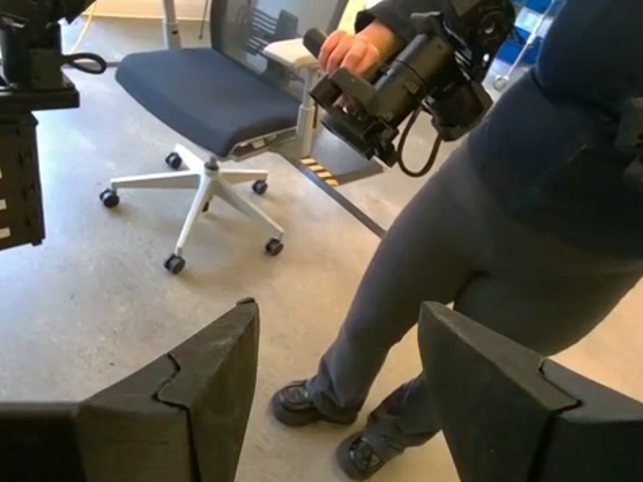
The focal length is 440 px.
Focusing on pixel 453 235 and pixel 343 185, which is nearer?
pixel 453 235

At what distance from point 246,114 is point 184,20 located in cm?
52.0

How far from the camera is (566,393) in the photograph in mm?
64

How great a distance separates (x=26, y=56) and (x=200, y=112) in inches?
30.77

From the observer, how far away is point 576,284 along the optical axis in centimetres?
61.9

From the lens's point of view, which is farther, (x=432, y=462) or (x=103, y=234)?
(x=103, y=234)

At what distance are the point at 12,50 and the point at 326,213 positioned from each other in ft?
5.151

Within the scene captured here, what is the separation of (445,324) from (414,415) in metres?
1.093

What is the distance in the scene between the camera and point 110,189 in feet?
4.964

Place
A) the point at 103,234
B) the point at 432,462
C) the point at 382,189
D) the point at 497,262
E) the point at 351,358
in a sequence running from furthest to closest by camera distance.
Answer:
the point at 382,189
the point at 103,234
the point at 432,462
the point at 351,358
the point at 497,262

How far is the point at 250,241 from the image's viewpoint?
5.441ft

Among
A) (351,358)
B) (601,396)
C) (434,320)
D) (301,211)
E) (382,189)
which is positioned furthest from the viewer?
(382,189)

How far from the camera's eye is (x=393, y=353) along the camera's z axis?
1494 mm

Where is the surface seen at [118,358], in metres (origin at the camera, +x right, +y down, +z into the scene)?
(-0.544, 0.314, 1.138)

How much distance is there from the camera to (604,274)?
59.9cm

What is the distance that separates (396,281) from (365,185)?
148.5 cm

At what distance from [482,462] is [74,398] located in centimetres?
118.3

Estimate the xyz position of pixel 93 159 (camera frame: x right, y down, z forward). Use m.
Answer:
(-0.912, -0.325, 1.708)

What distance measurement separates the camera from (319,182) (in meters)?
2.135

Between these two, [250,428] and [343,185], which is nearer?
[250,428]

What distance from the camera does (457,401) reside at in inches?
3.43

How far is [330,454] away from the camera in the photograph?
113.9 centimetres

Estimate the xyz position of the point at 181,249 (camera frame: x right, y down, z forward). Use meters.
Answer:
(-0.461, 0.027, 1.420)
